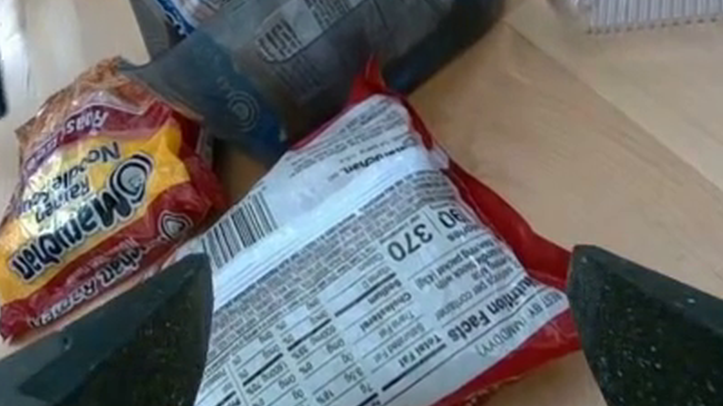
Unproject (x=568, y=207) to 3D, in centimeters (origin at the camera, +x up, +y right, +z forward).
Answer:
(-0.1, 6.4, 18.6)

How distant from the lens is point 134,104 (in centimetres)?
26.2

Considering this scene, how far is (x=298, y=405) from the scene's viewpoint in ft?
0.493

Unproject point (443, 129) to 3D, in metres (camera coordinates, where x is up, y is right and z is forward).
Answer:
(0.028, 0.031, 0.225)

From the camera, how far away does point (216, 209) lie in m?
0.244

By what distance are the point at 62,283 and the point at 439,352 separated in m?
0.194

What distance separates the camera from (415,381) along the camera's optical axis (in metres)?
0.145

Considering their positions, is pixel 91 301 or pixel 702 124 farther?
pixel 91 301

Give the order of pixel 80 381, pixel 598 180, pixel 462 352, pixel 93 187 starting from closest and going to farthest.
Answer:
1. pixel 80 381
2. pixel 462 352
3. pixel 598 180
4. pixel 93 187

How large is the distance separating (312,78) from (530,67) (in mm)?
81

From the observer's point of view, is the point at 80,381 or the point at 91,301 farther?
the point at 91,301

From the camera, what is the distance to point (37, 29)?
46.2 centimetres

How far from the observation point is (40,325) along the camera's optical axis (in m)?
0.272

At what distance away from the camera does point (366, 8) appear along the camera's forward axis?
20.8 centimetres

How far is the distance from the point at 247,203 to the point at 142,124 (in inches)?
3.59

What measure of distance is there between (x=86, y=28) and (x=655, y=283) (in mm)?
433

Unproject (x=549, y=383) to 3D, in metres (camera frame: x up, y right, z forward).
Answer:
(-0.049, 0.051, 0.164)

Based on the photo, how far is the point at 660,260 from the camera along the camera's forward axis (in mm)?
166

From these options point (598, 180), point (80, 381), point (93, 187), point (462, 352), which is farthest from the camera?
point (93, 187)

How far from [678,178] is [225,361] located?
14.1cm

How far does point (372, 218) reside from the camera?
0.168m

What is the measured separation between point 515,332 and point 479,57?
12.7 centimetres

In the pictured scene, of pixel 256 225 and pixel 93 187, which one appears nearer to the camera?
pixel 256 225
